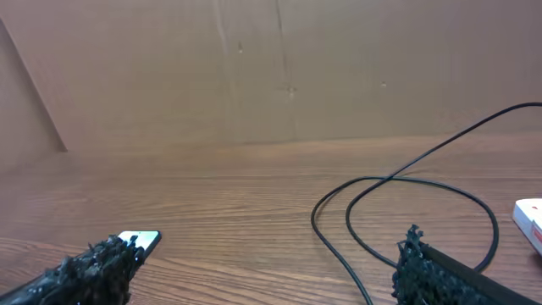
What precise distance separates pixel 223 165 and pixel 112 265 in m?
0.54

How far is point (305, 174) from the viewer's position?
0.51m

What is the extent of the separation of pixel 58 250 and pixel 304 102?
0.53 meters

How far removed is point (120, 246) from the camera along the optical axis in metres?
0.09

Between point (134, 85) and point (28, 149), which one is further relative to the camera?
point (28, 149)

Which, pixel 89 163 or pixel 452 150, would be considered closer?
pixel 452 150

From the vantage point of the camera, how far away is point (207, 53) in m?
0.64

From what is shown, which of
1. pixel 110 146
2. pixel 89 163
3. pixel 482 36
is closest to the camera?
pixel 482 36

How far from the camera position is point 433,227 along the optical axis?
1.110ft

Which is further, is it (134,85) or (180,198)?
(134,85)

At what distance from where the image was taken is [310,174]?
50.7 cm

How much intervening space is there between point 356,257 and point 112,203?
1.564 ft

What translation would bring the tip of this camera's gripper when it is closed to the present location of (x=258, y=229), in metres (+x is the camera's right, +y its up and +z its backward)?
(-0.014, -0.078, -0.302)

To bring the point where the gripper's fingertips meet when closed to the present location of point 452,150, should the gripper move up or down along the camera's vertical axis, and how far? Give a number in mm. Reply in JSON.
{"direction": "up", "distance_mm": 36}

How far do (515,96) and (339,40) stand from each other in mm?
335

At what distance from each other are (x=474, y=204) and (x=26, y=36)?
3.689 ft

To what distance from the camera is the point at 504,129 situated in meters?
0.52

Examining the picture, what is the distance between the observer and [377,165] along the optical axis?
495 mm

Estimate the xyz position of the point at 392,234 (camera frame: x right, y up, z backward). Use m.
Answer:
(0.155, -0.104, -0.342)

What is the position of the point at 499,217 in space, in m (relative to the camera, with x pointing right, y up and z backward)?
(0.282, -0.081, -0.332)

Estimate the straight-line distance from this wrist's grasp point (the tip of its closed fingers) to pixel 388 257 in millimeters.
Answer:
270

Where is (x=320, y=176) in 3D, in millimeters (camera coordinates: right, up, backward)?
(94, -46, -497)

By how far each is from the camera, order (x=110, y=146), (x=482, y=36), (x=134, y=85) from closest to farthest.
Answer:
(x=482, y=36)
(x=134, y=85)
(x=110, y=146)

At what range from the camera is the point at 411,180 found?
0.43 m

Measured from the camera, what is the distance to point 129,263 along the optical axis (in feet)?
0.30

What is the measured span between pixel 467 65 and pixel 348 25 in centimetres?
22.7

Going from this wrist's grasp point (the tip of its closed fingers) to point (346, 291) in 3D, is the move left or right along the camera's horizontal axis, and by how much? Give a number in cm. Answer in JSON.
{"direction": "right", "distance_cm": 8.1}
